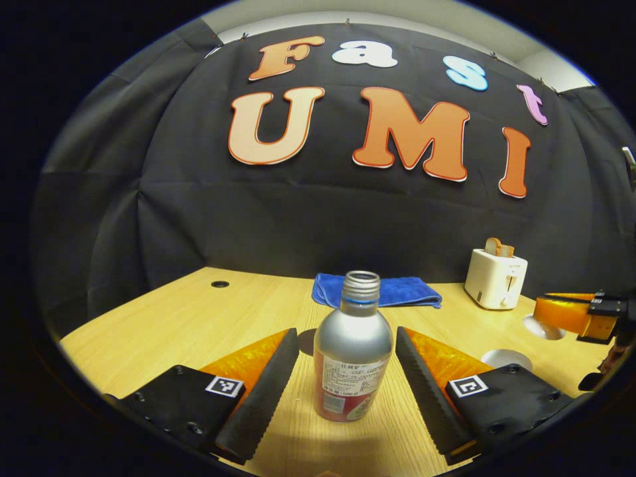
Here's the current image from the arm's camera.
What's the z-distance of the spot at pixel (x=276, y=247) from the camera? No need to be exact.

About 64 centimeters.

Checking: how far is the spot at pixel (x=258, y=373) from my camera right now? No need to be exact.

About 9 centimeters.

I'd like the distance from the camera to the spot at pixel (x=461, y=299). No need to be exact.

About 52 centimeters.

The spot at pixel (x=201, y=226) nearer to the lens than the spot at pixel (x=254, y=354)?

No.

